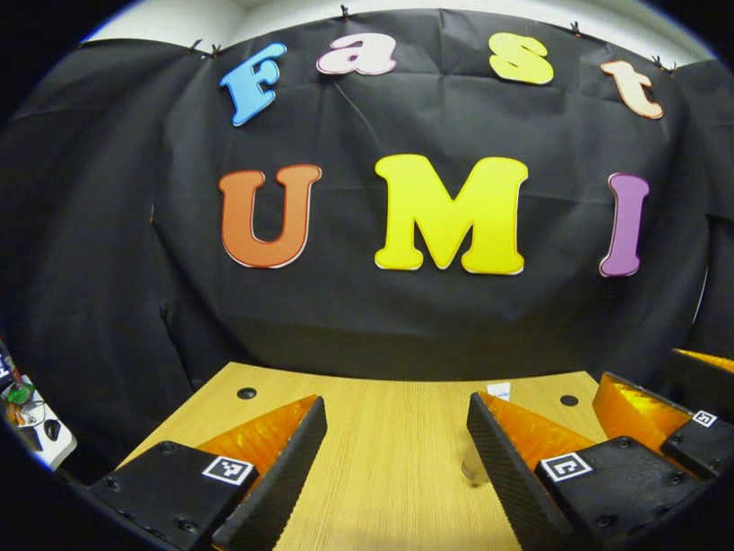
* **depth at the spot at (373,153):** 26.1 inches
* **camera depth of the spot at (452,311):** 28.2 inches
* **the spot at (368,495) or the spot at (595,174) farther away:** The spot at (595,174)
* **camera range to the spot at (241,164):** 27.8 inches
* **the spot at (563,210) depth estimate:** 24.5 inches
